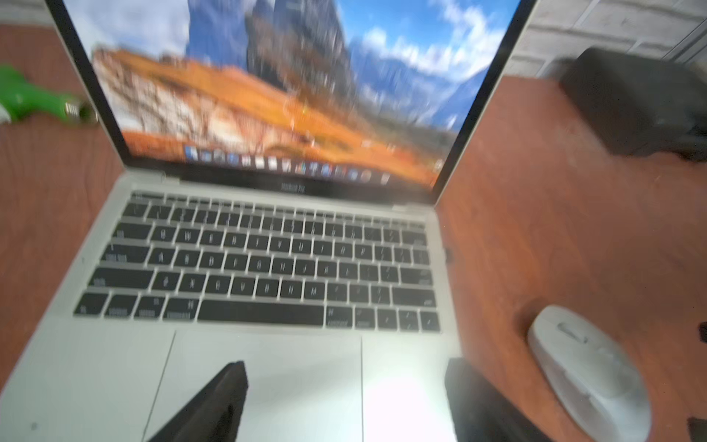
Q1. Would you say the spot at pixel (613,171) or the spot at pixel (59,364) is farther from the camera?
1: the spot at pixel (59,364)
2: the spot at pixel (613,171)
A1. 2

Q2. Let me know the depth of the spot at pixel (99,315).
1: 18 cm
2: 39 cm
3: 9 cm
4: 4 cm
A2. 1

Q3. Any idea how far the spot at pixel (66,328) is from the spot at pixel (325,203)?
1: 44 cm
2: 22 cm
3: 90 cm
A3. 2

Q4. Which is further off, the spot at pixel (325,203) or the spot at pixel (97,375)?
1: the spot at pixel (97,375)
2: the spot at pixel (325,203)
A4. 2

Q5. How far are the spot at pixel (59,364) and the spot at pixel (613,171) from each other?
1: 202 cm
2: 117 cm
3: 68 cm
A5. 3

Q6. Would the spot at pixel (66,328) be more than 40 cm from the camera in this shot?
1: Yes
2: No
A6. 2

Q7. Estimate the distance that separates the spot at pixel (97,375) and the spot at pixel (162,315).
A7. 5 cm

